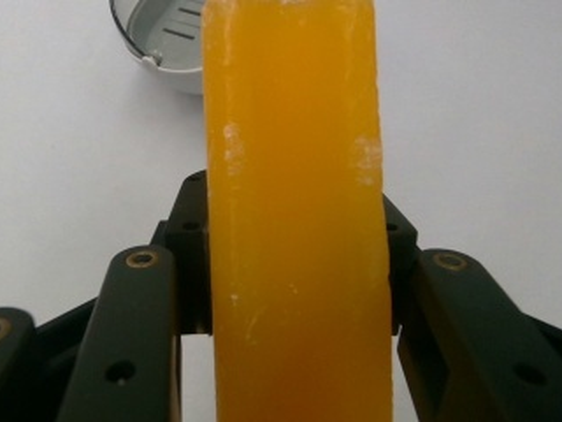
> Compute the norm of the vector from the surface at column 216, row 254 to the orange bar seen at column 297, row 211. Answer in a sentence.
Going straight from the surface at column 216, row 254 to the orange bar seen at column 297, row 211 covers 18 mm.
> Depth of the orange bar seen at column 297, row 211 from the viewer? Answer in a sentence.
Relative to the camera, the orange bar seen at column 297, row 211 sits at a depth of 75 mm.
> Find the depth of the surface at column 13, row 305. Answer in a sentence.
In camera coordinates, the surface at column 13, row 305 has a depth of 209 mm.
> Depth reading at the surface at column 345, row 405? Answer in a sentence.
The surface at column 345, row 405 appears at a camera distance of 75 mm.
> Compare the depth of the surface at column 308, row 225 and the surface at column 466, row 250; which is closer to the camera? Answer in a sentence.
Between the surface at column 308, row 225 and the surface at column 466, row 250, the lens is nearest to the surface at column 308, row 225.
